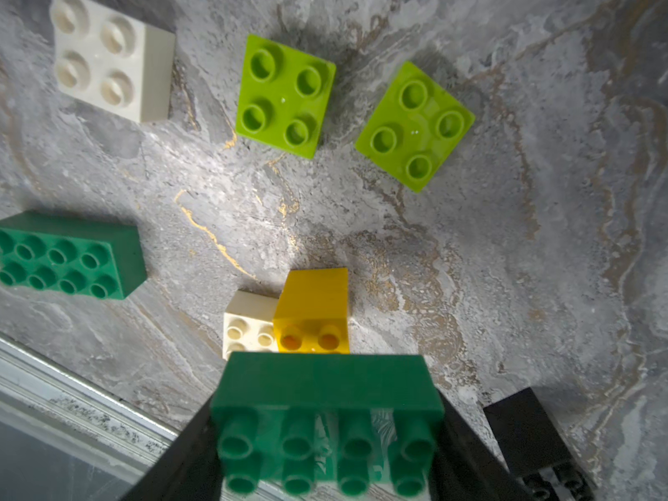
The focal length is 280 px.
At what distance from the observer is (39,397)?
0.687 ft

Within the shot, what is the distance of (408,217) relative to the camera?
13.9cm

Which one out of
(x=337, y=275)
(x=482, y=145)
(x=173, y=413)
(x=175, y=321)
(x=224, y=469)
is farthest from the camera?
(x=173, y=413)

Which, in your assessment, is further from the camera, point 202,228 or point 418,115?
point 202,228

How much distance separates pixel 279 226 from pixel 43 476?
1.074 feet

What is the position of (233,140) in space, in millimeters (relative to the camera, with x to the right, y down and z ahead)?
(-47, -48, 128)

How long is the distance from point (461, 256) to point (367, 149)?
7.5cm

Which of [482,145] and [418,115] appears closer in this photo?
[418,115]

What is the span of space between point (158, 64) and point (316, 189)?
8.0cm

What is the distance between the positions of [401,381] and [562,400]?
17.3cm

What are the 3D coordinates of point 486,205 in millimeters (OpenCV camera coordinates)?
(72, -20, 134)

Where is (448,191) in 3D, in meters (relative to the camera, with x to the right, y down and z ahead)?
(0.054, -0.026, 0.132)

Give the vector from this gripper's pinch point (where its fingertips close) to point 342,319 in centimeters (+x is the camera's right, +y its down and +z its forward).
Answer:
(0.5, -2.2, 2.1)

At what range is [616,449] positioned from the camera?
198 mm

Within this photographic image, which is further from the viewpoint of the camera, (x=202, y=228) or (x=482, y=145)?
(x=202, y=228)

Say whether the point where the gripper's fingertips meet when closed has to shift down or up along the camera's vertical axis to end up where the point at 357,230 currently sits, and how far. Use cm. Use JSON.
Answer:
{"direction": "up", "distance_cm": 5.9}

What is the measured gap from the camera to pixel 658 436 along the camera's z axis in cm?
19.0

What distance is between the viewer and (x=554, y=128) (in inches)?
4.68

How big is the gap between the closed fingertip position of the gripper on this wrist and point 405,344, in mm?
87

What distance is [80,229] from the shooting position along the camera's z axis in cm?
13.8

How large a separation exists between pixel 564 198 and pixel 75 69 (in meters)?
0.210

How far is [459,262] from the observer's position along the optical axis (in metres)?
0.147

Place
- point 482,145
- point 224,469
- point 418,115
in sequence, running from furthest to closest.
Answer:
point 482,145, point 418,115, point 224,469

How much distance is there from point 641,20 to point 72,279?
0.261m

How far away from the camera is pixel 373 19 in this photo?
10.7 cm

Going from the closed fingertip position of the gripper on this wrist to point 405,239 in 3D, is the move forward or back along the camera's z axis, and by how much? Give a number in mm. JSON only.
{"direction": "forward", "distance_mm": 47}

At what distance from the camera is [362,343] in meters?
0.173
